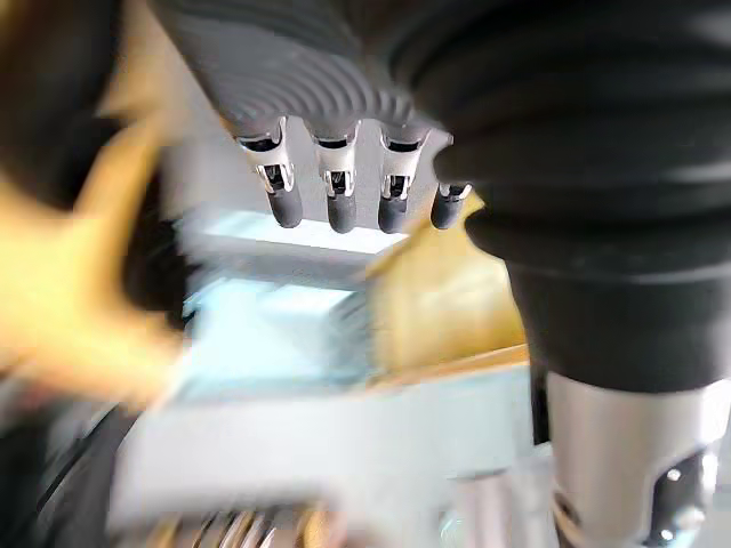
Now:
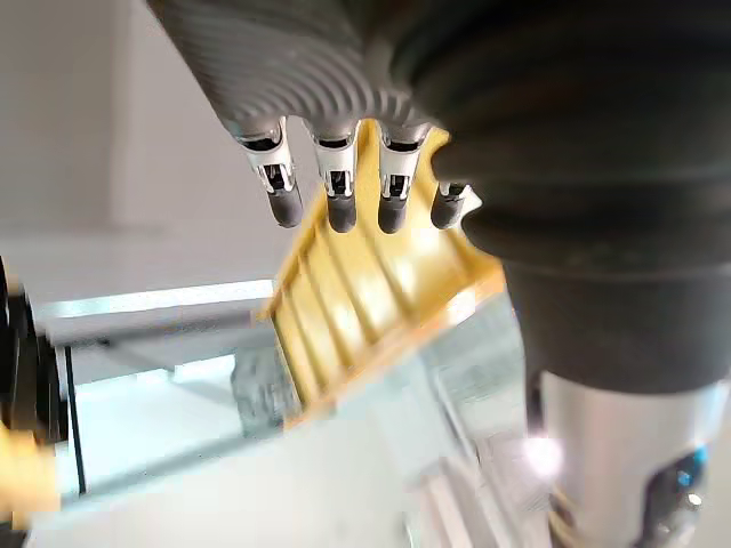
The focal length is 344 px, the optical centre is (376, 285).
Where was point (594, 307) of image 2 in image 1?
on the gripper
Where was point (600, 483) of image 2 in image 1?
on the gripper
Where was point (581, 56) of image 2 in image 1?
on the gripper
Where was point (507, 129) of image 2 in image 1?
on the gripper
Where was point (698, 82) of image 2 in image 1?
on the gripper
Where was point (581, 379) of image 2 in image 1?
on the gripper
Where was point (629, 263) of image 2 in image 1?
on the gripper
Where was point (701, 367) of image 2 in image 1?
on the gripper
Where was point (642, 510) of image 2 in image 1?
on the gripper
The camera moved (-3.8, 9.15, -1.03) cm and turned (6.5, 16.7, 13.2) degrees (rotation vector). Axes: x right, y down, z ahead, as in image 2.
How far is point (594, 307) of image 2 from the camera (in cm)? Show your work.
In image 1: it moves with the camera, so can't triangulate
Estimated depth ≈ 5.3 cm
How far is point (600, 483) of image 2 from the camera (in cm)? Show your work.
In image 1: it moves with the camera, so can't triangulate
Estimated depth ≈ 6.7 cm
